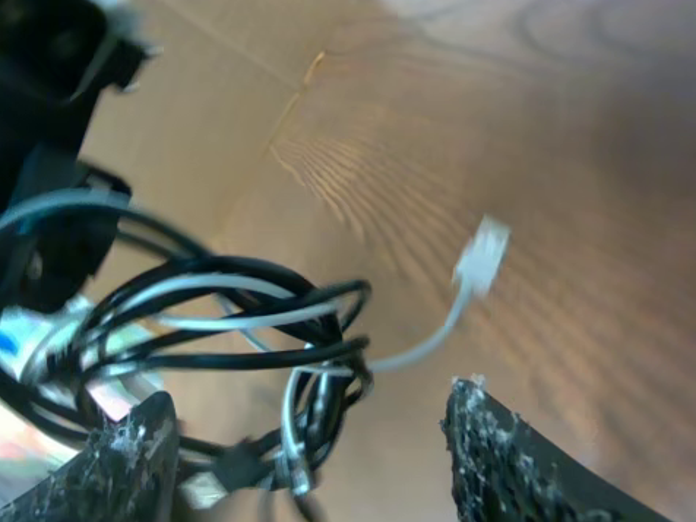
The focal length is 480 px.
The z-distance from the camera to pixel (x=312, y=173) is 681 millimeters.
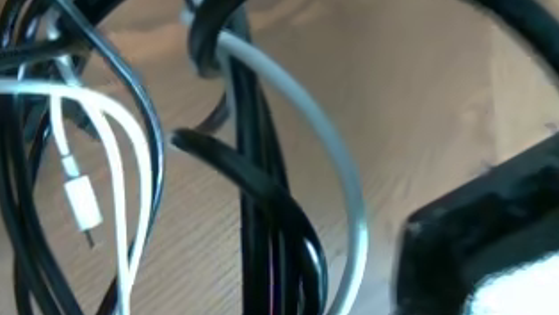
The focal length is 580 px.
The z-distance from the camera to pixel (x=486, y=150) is 776 millimeters.
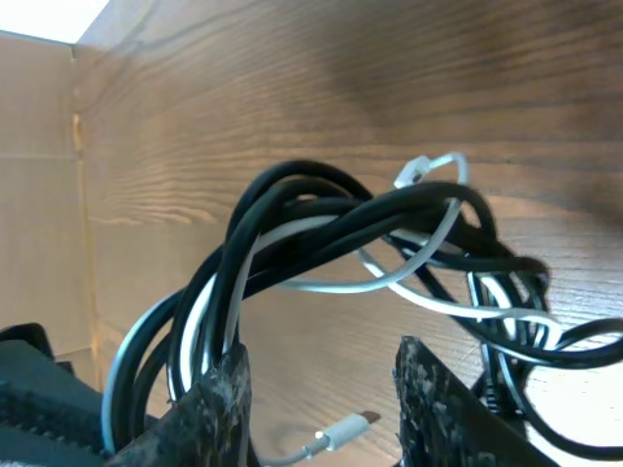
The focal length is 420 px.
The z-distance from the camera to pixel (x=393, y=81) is 276 millimeters.
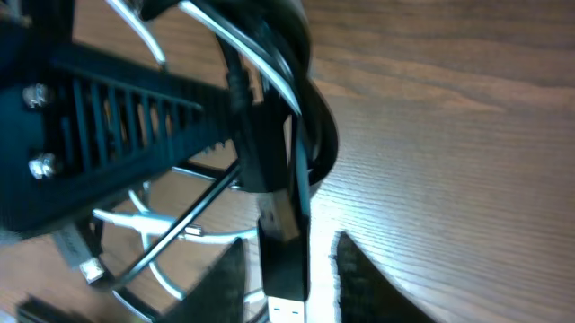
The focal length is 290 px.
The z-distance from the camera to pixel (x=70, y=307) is 462 millimeters.
